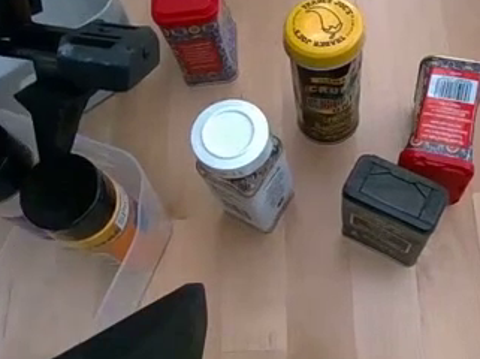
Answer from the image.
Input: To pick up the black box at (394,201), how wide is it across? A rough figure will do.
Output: 56 mm
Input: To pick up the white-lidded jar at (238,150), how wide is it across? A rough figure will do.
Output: 51 mm
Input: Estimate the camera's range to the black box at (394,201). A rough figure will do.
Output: 281 mm
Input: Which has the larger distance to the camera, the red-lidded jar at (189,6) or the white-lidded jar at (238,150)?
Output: the red-lidded jar
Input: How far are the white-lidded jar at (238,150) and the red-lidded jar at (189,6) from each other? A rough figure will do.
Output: 135 mm
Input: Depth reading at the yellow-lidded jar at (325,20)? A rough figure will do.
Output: 292 mm
